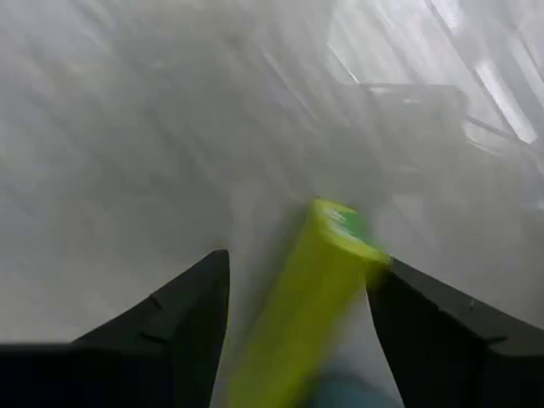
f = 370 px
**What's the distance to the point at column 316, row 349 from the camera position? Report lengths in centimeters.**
11

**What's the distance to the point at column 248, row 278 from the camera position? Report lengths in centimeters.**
12

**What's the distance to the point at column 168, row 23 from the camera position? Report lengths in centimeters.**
9

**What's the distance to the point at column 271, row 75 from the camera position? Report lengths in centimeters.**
9

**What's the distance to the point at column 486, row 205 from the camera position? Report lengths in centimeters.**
11

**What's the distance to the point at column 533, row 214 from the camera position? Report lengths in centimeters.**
11

